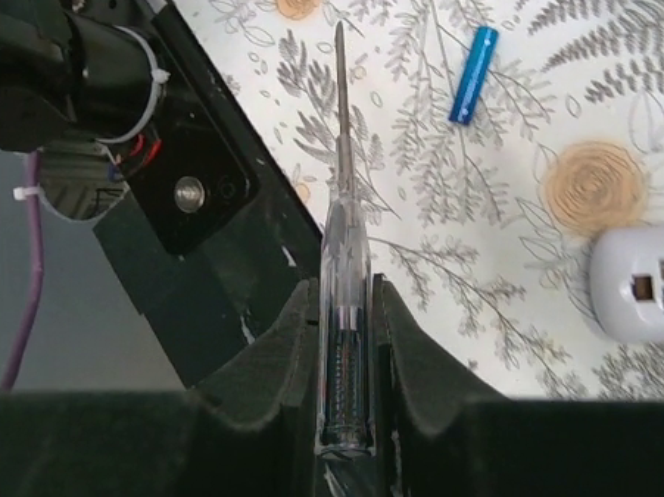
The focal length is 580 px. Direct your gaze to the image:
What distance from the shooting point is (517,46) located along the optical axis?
245 mm

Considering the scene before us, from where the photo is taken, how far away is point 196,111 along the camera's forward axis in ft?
1.045

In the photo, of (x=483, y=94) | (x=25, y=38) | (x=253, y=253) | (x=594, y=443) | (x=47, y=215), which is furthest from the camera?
(x=47, y=215)

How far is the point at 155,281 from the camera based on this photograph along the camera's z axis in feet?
1.127

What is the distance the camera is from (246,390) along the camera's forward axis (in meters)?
0.082

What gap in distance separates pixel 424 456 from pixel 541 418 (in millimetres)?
16

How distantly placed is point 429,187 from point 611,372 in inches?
4.36

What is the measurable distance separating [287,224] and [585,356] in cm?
15.6

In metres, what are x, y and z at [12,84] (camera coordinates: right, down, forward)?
(-0.124, -0.064, 0.226)

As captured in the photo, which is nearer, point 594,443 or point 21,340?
point 594,443

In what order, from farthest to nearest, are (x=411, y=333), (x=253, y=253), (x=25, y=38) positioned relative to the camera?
(x=253, y=253), (x=25, y=38), (x=411, y=333)

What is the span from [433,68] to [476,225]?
0.075 m

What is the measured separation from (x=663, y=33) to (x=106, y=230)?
313 millimetres

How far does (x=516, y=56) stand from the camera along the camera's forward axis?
0.246 meters

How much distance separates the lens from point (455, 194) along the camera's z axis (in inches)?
10.29

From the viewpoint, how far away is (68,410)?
0.117 feet

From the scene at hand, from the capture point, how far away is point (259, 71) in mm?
304

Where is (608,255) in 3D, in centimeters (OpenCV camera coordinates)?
(11.0, 0.3, 22.5)

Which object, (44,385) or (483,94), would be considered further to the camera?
(44,385)

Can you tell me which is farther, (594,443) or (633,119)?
(633,119)

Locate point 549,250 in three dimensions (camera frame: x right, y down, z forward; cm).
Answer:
(9.3, 0.1, 24.4)

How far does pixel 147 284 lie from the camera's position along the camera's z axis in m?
0.347

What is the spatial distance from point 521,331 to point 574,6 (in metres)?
0.141
